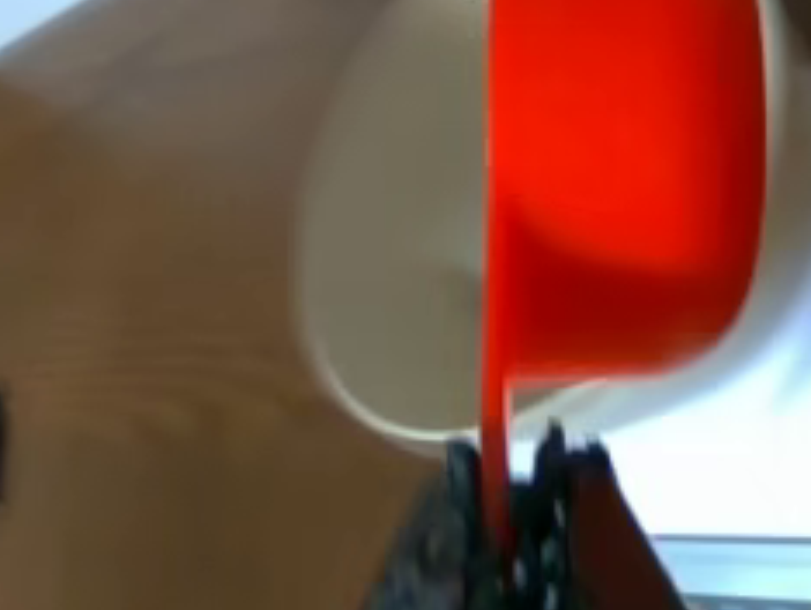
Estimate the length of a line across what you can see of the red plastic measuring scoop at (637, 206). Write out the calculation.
Physical size ≈ 2.4 cm
Opposite edges: (485, 204), (759, 209)
Size in the image = √((759 - 485)² + (209 - 204)²) = 274 px
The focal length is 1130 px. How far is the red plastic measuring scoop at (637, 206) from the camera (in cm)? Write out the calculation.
Depth = focal length · physical size / size in the image = 1130 · 2.4 / 274 = 9.9 cm
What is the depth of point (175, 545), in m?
0.498
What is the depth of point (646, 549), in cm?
7.5
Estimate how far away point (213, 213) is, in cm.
60.1
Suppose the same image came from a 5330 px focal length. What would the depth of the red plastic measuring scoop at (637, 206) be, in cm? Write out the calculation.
Depth = focal length · physical size / size in the image = 5330 · 2.4 / 274 = 46.7 cm
